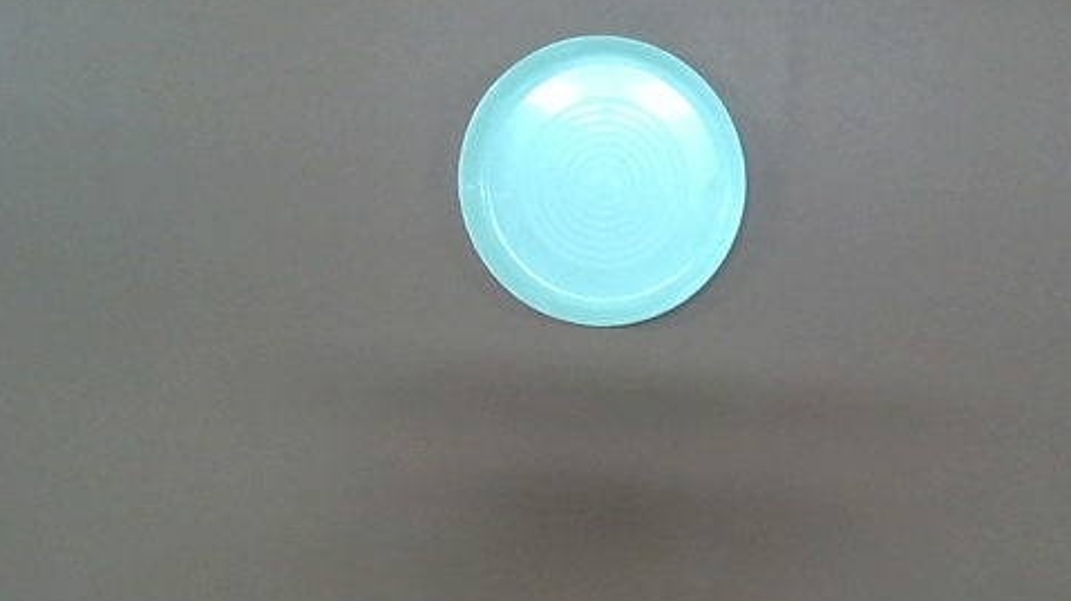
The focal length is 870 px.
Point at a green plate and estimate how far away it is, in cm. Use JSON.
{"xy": [602, 179], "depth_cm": 57.4}
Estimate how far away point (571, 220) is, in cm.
57.8
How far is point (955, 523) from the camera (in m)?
0.605
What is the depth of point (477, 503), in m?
0.608
